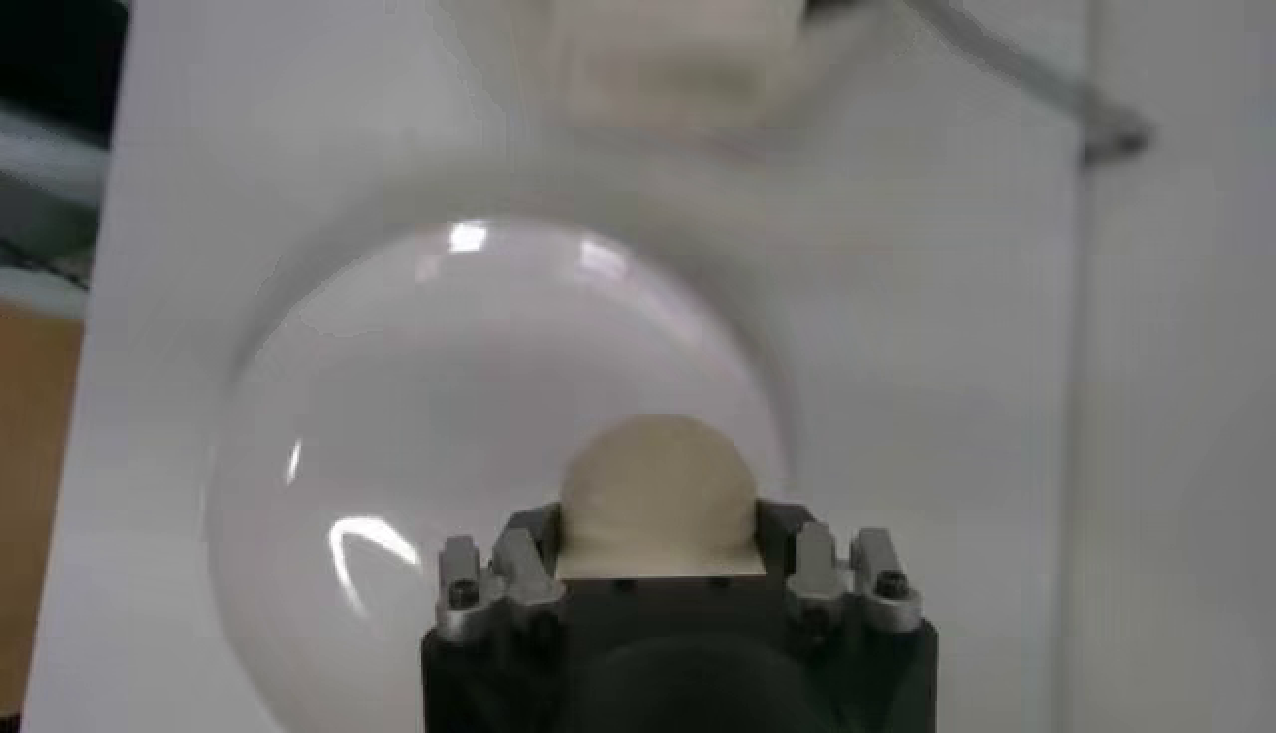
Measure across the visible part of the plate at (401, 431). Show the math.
Physical size: about 30.3 cm
Opposite edges: (221, 605), (691, 293)
Size in the image = sqrt((691 - 221)^2 + (605 - 293)^2) = 564 px
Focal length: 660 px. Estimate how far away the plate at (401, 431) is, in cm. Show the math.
Depth = focal length * physical size / size in the image = 660 * 30.3 / 564 = 35.5 cm
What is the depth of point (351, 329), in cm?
35.8
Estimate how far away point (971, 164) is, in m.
0.427
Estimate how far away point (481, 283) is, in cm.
36.9
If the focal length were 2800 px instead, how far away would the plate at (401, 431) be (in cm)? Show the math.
Depth = focal length * physical size / size in the image = 2800 * 30.3 / 564 = 150.4 cm
